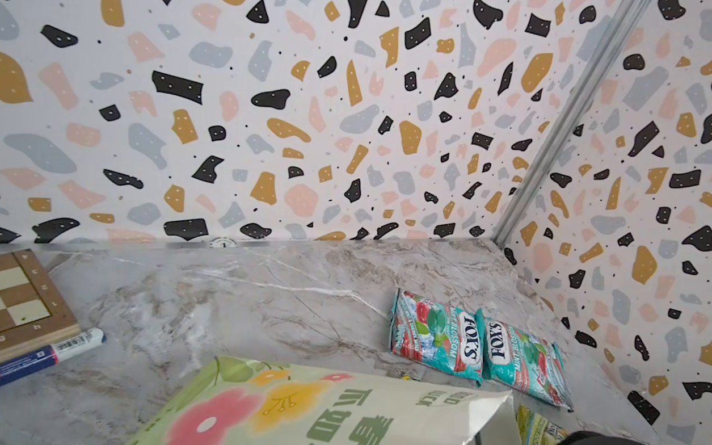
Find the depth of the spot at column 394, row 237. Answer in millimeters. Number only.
787
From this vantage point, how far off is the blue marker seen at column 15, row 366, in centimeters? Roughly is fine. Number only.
38
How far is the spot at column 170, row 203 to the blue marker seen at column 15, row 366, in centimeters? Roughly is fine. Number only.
26
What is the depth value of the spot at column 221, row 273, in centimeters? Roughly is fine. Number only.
56
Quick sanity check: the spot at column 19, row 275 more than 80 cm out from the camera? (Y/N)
N
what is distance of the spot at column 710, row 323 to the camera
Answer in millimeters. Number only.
537
